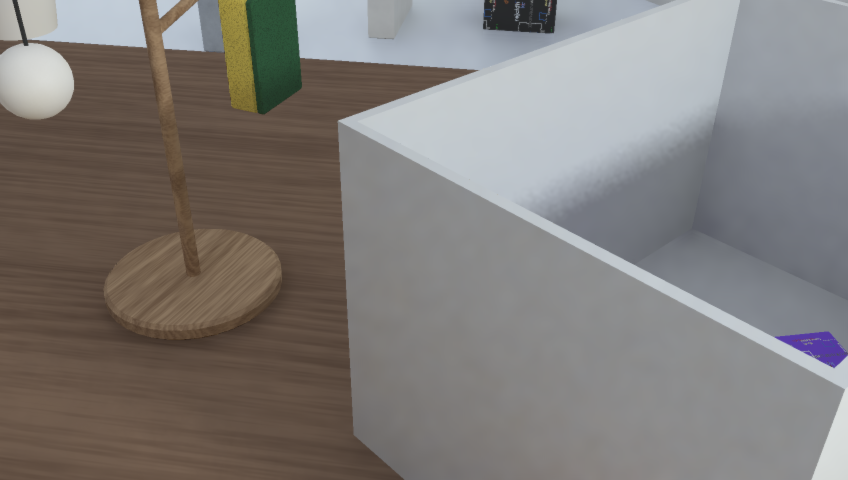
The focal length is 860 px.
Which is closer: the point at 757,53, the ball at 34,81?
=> ball at 34,81
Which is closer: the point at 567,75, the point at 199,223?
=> point at 567,75
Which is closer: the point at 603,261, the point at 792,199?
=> point at 603,261
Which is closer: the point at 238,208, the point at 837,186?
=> point at 837,186
